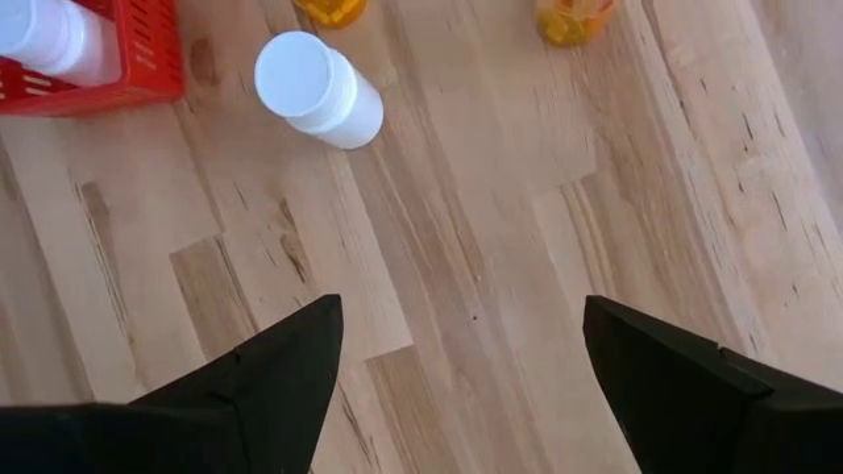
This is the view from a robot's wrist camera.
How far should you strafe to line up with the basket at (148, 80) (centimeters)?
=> left: 16.2
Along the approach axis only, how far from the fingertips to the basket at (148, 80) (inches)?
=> 5.8
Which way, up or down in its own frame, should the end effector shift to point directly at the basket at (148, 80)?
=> up
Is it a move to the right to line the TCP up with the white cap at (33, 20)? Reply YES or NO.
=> NO
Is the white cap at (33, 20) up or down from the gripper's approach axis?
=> up
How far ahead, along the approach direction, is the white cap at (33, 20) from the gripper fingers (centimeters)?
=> 11.8
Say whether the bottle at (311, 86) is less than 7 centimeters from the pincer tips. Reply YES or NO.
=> NO
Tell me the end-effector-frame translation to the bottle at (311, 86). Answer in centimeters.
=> left: 5.9; up: 5.3; forward: 9.0
